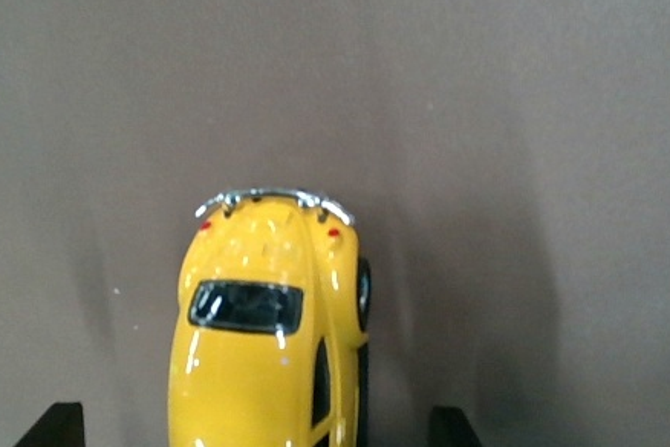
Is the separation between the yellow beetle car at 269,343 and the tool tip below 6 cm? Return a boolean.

True

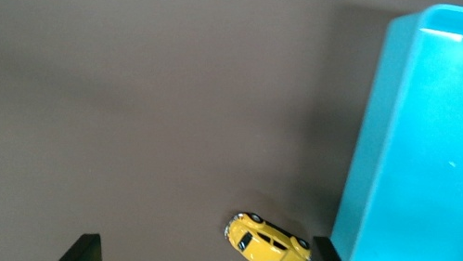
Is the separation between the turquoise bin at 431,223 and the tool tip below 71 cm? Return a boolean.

True

